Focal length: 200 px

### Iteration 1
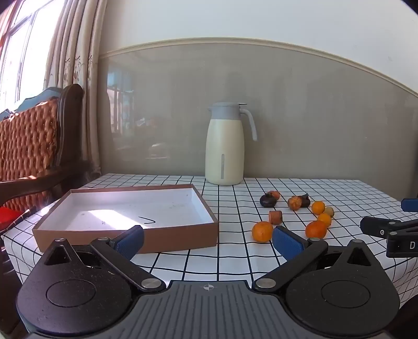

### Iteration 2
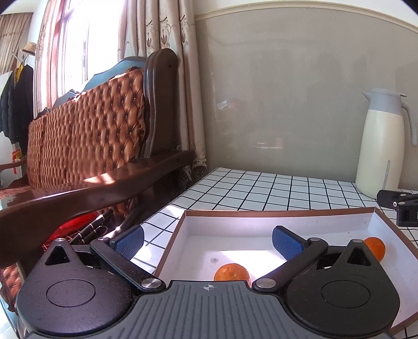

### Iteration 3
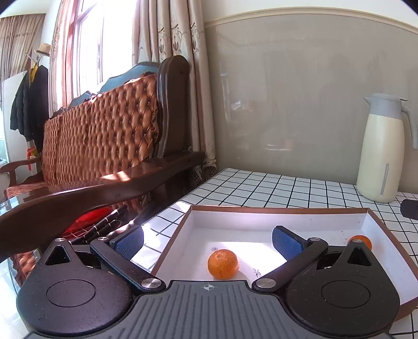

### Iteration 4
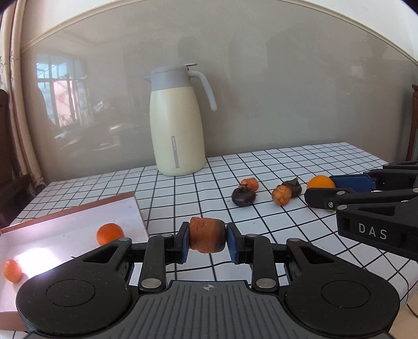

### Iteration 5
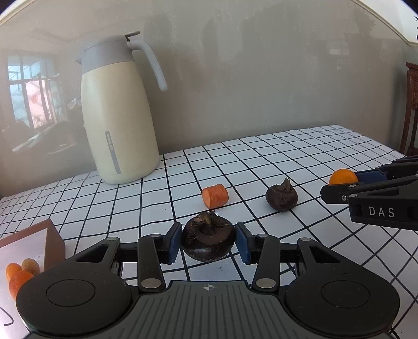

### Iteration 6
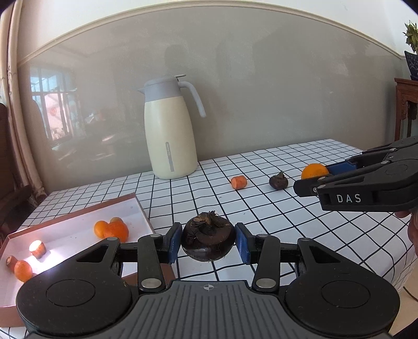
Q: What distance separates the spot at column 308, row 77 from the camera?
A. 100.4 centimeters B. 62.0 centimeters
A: B.
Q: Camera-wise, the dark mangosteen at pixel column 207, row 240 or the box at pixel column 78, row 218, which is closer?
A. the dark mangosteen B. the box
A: A.
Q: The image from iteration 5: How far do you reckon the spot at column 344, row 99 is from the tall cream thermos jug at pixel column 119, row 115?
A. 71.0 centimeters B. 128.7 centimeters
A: A.
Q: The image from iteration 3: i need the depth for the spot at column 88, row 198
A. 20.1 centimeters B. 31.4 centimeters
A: B.
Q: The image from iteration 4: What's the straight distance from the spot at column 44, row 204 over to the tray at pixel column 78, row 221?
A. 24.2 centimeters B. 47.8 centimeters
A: A.
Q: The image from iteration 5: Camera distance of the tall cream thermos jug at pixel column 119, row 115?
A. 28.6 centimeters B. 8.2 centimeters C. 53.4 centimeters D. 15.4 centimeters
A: A.
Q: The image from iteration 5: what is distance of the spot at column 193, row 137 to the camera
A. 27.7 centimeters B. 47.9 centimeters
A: B.
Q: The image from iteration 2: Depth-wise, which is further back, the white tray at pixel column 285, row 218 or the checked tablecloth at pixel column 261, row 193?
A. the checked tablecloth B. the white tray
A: A.
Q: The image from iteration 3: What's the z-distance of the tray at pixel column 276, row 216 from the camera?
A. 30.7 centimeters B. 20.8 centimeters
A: A.
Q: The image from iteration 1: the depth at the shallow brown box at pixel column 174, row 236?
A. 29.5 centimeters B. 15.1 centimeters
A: A.
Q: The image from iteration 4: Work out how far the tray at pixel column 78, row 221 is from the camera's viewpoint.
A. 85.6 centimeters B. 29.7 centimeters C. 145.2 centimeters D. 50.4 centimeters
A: B.
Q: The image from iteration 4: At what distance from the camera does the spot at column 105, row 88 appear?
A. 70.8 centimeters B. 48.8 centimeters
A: B.
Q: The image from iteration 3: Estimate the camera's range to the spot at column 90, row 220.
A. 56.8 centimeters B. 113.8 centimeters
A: A.
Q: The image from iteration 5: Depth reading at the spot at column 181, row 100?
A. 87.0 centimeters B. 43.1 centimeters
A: B.
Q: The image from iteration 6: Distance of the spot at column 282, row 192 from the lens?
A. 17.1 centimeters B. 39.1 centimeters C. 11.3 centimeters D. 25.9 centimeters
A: B.
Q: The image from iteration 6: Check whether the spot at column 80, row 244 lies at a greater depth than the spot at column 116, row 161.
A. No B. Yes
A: A.
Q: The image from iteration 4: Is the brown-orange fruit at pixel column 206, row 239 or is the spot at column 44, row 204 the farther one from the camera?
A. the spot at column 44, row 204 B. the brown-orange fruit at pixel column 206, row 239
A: A.
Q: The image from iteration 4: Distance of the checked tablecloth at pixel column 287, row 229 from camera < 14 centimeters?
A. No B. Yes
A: A.
